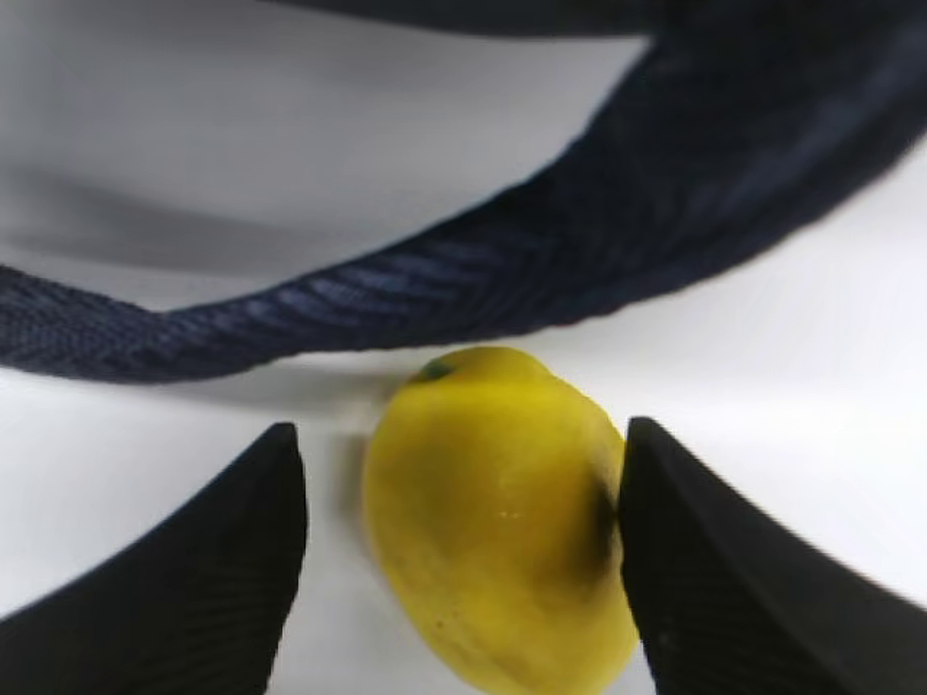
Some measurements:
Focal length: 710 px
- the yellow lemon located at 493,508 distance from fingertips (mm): 10
